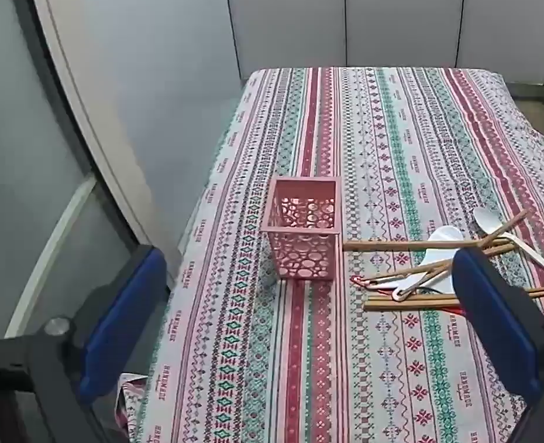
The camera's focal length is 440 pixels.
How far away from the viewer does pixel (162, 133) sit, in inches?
30.3 in.
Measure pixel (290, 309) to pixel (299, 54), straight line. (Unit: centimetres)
100.2 cm.
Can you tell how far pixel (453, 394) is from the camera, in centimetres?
30.3 cm.
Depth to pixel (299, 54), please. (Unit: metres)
1.141 m.
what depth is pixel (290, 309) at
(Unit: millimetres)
398 mm.
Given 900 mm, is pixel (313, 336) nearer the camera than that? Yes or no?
Yes.
